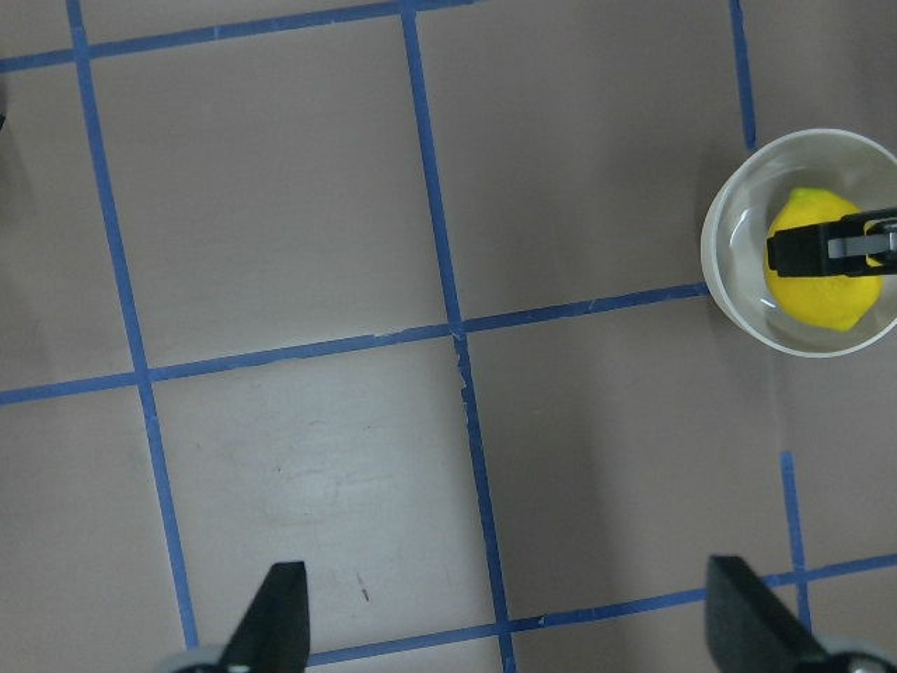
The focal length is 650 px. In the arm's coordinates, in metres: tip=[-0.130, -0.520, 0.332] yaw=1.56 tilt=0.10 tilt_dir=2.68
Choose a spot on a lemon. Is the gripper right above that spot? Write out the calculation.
Lemon: at (833, 302)
Spot straight below the gripper: (454, 403)
Offset right in the image ≈ 0.248 m
Offset up in the image ≈ 0.071 m
Image right, in the arm's axes = (cos(yaw), sin(yaw)) = (cos(1.56), sin(1.56)) = (0.011, 1.000)
Image up, in the arm's axes = (-sin(yaw), cos(yaw)) = (-1.000, 0.011)
Move = offset right × image right + offset up × image up = 0.248 × (0.011, 1.000) + 0.071 × (-1.000, 0.011) = (-0.068, 0.249) m
Goal = tip + move = (-0.130, -0.520) + (-0.068, 0.249) = (-0.198, -0.271) m
Length of the move = √((-0.068)² + 0.249²) = 0.258 m
Lined up (within 0.02 m)? 0.258 ≥ 0.02, so no
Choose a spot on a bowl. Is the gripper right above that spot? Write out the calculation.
Bowl: at (843, 161)
Spot straight below the gripper: (454, 403)
Offset right in the image ≈ 0.268 m
Offset up in the image ≈ 0.167 m
Image right, in the arm's axes = (cos(yaw), sin(yaw)) = (cos(1.56), sin(1.56)) = (0.011, 1.000)
Image up, in the arm's axes = (-sin(yaw), cos(yaw)) = (-1.000, 0.011)
Move = offset right × image right + offset up × image up = 0.268 × (0.011, 1.000) + 0.167 × (-1.000, 0.011) = (-0.164, 0.270) m
Goal = tip + move = (-0.130, -0.520) + (-0.164, 0.270) = (-0.294, -0.250) m
Length of the move = √((-0.164)² + 0.270²) = 0.316 m
Lined up (within 0.02 m)? 0.316 ≥ 0.02, so no
